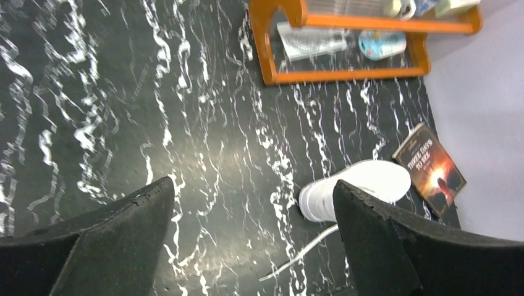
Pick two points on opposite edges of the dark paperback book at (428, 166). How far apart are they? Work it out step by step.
Real size ≈ 21.3 cm
Edges: (407, 137), (453, 200)
Size in the image = √((453 − 407)² + (200 − 137)²) = 78 px
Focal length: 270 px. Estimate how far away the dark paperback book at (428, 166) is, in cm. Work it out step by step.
Distance = focal length × real size ÷ size in the image = 270 × 21.3 ÷ 78 = 73.7 cm
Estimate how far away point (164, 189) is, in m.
0.132
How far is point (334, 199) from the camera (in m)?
0.145
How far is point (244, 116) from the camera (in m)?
0.534
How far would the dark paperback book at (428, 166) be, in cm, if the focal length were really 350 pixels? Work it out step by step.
Distance = focal length × real size ÷ size in the image = 350 × 21.3 ÷ 78 = 95.6 cm
